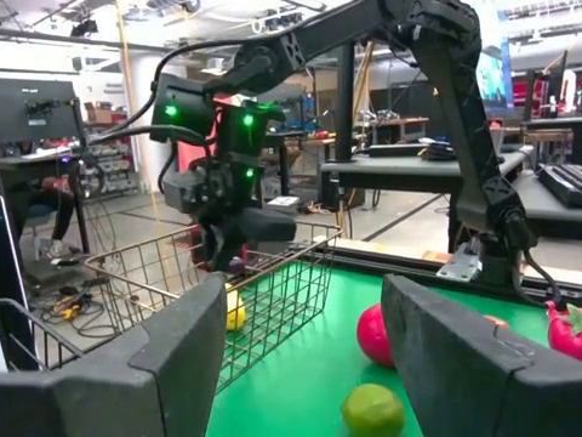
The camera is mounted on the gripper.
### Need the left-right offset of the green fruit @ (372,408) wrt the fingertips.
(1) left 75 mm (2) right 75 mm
2

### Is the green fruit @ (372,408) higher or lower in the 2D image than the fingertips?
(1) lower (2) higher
1

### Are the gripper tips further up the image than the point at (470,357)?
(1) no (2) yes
2

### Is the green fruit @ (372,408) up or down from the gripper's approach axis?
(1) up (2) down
2

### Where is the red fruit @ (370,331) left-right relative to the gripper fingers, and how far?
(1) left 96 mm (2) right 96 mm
2

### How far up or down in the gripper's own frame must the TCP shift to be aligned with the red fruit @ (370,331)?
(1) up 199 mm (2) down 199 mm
2

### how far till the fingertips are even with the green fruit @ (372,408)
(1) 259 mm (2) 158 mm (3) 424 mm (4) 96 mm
2

